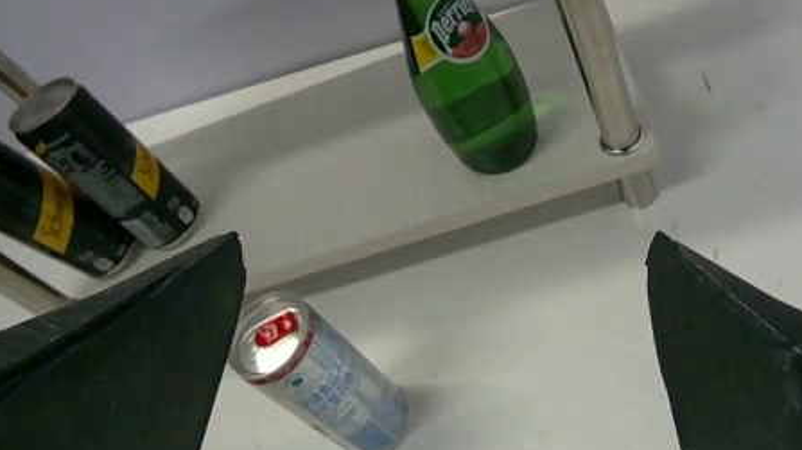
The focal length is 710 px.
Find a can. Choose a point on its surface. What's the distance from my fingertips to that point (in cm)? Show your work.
Where the fingertips would meet: at (442, 255), depth ~ 14.9 cm
Can: at (286, 350), depth ~ 37.4 cm
Ahead = object depth - fingertip depth = 37.4 - 14.9 = 22.5 cm
Right of the fingertips ~ -9.1 cm
Down from the fingertips ~ 7.9 cm
Straight-line distance = sqrt(ahead**2 + right**2 + down**2) = sqrt(22.5**2 + (-9.1)**2 + 7.9**2) = 25.5 cm
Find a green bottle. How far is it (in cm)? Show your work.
Pixel: (465, 74)
Opposite edges: (408, 61), (491, 20)
Size in pixels = sqrt((491 - 408)**2 + (61 - 20)**2) = 93 px
Actual size ~ 5.6 cm
Depth = focal length * actual size / size in pixels = 710 * 5.6 / 93 = 42.8 cm
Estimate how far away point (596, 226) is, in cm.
50.9
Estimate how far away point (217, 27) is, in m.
0.75
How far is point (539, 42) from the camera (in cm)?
56.2
